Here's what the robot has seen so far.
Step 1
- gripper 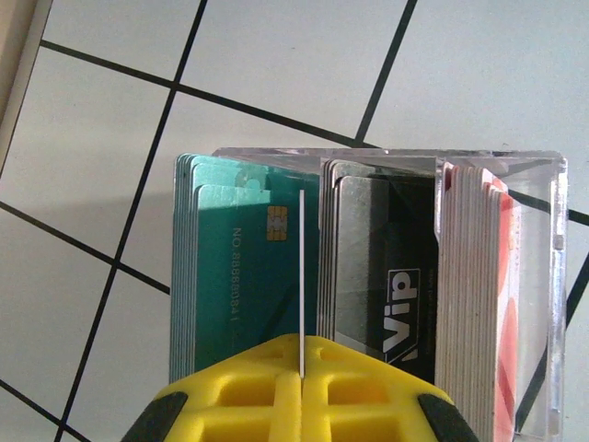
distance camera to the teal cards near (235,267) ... 105 mm
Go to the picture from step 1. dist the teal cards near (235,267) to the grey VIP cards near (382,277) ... 44 mm
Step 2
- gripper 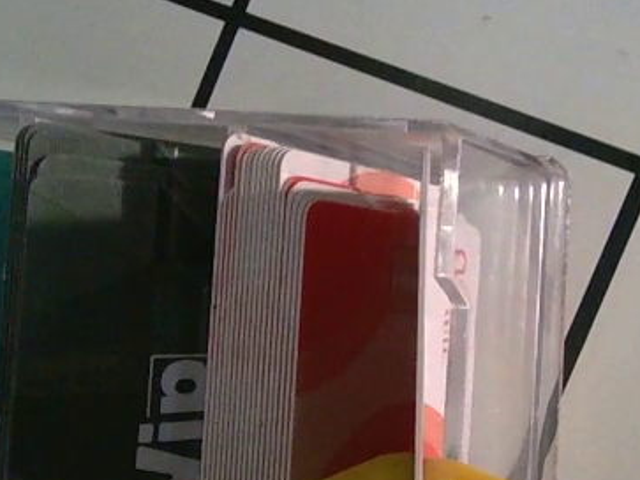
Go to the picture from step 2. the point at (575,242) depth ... 140 mm
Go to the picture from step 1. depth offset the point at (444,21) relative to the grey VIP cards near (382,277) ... 42 mm
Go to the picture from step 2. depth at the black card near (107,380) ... 111 mm
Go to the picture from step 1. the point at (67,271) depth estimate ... 205 mm
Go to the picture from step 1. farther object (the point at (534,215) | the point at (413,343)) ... the point at (534,215)
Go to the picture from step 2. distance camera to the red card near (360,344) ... 98 mm
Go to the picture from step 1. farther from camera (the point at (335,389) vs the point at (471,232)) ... the point at (471,232)
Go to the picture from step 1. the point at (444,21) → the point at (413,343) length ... 131 mm
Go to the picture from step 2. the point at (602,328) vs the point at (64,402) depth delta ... 28 mm
